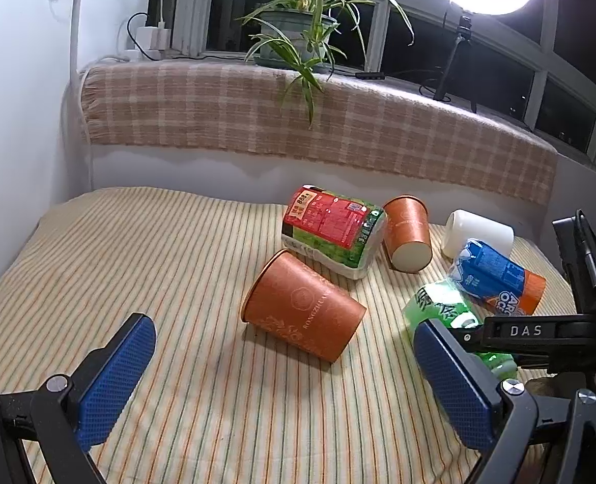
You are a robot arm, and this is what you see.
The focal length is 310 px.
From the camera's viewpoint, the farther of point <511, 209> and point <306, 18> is point <511, 209>.
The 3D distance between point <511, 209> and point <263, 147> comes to fifty-two centimetres.
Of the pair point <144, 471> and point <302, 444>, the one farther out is point <302, 444>.
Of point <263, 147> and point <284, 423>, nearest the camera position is point <284, 423>.
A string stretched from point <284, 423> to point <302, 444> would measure two centimetres.
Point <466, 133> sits forty-six centimetres from the camera.
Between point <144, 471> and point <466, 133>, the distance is sixty centimetres.
